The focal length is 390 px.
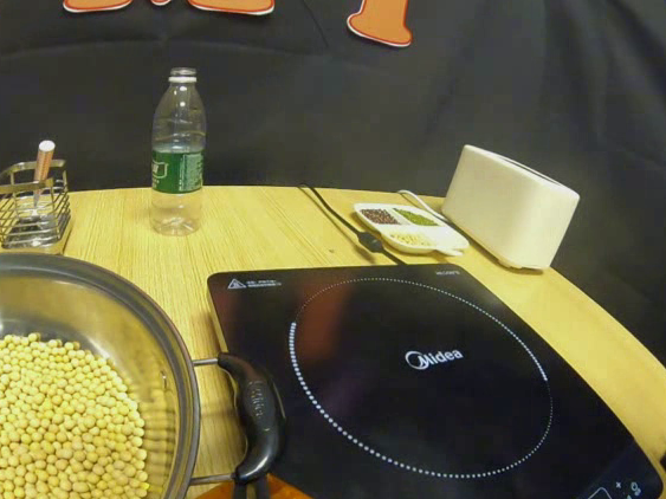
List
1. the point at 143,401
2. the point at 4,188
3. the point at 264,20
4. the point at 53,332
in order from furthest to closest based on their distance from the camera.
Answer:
the point at 264,20 > the point at 4,188 > the point at 53,332 > the point at 143,401

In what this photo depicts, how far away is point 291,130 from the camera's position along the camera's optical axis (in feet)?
2.385

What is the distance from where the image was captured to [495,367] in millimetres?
253

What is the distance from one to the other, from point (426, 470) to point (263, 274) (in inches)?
8.10

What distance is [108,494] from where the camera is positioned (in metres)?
0.131

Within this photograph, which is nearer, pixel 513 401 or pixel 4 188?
pixel 513 401

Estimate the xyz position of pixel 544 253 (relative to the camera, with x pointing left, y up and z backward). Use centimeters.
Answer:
(-33.9, 0.5, -53.4)

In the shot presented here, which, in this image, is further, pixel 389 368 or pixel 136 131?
pixel 136 131

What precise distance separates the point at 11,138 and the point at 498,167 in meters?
0.843

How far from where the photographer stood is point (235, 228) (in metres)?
0.502

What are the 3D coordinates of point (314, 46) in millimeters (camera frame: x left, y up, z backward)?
(10, 451, -643)

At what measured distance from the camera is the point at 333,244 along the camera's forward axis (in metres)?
0.512

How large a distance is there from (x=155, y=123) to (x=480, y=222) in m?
0.498

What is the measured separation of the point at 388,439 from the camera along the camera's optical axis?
176 mm

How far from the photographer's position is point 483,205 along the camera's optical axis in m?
0.578

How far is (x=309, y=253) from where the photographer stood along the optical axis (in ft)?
1.557

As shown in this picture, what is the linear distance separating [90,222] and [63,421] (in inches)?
14.50

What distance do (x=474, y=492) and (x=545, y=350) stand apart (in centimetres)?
18.3

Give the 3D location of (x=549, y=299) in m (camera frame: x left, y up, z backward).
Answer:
(-0.330, -0.070, -0.498)

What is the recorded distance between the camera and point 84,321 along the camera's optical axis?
22.1 cm

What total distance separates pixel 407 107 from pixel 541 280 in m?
0.498

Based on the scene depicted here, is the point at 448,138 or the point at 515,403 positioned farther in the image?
the point at 448,138

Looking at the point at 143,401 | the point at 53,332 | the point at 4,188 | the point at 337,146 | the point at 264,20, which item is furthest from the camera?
the point at 337,146
